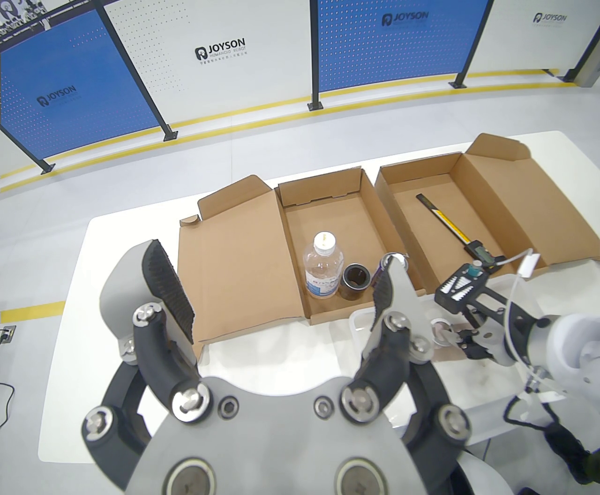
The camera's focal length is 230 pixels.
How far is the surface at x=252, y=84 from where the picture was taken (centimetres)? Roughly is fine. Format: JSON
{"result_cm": 199}
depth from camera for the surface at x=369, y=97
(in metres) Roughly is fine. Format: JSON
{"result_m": 2.21}
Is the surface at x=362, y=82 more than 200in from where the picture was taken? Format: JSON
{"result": false}
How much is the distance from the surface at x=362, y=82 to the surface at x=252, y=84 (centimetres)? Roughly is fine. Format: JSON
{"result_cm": 106}
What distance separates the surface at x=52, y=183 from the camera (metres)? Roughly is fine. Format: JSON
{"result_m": 2.12}
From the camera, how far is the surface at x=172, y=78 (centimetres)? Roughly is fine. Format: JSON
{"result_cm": 184}
